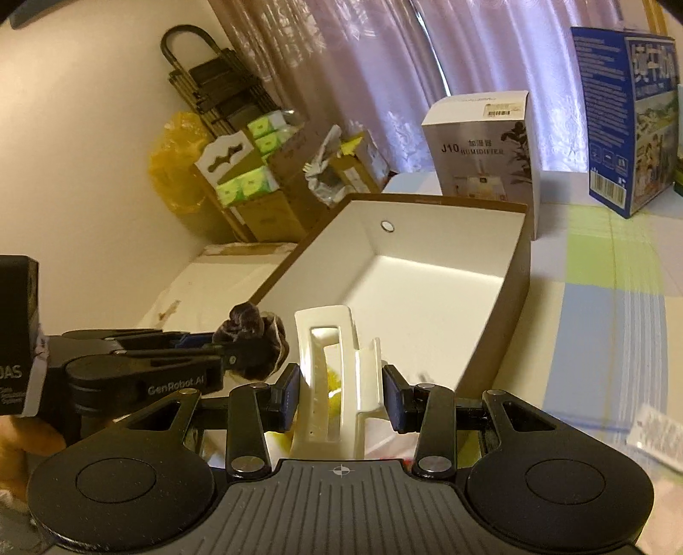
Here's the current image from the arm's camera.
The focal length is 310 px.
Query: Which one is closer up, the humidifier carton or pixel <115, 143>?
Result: the humidifier carton
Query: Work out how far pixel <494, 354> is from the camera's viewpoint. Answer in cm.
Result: ~25.1 cm
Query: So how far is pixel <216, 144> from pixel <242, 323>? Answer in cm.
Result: ~134.0 cm
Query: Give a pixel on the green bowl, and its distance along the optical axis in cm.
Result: I don't see the green bowl anywhere in the frame.
